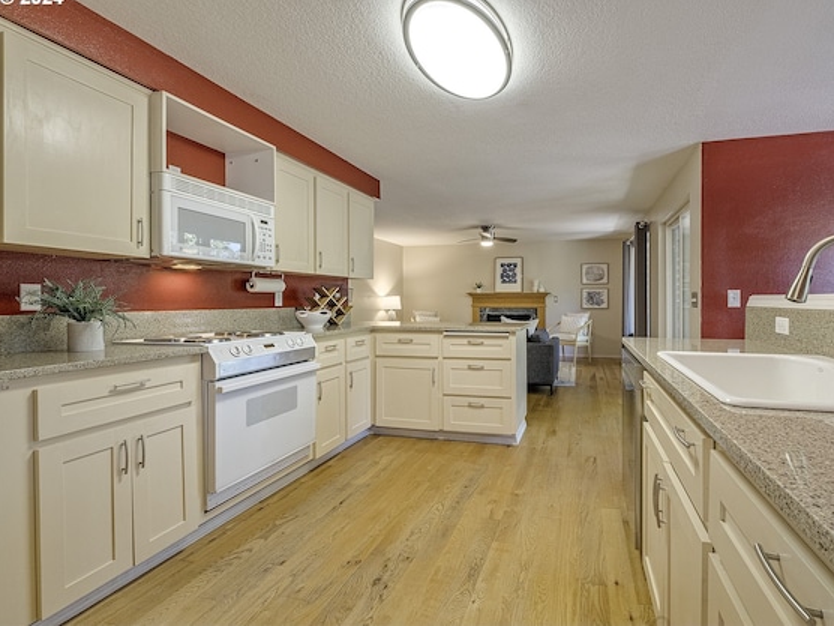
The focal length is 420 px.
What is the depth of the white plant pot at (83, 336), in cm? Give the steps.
Opposite edges: (67, 336), (104, 336)
Actual size ≈ 15.2 cm
Size in the image = 104 - 67 = 37 px
Depth = focal length · actual size / size in the image = 420 · 15.2 / 37 = 172.5 cm
